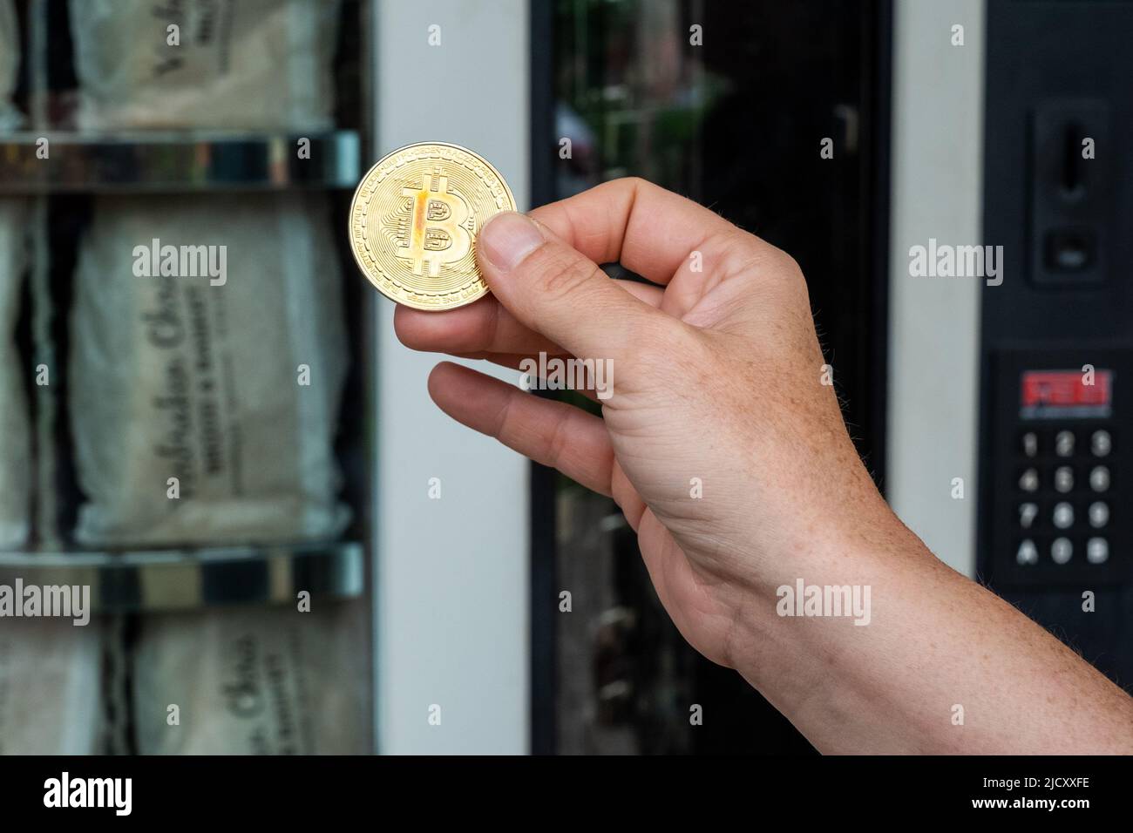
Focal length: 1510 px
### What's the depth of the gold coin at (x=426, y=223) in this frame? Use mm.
The camera is 360 millimetres from the gold coin at (x=426, y=223).

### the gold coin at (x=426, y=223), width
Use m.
roughly 0.039 metres

